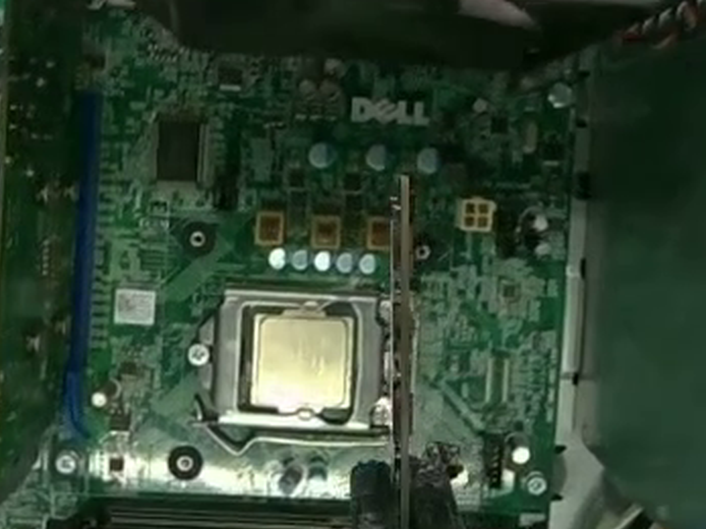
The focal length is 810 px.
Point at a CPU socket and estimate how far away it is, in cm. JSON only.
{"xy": [296, 363], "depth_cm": 26.6}
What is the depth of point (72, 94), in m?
0.244
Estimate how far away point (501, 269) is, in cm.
27.5
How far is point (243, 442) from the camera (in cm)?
27.0
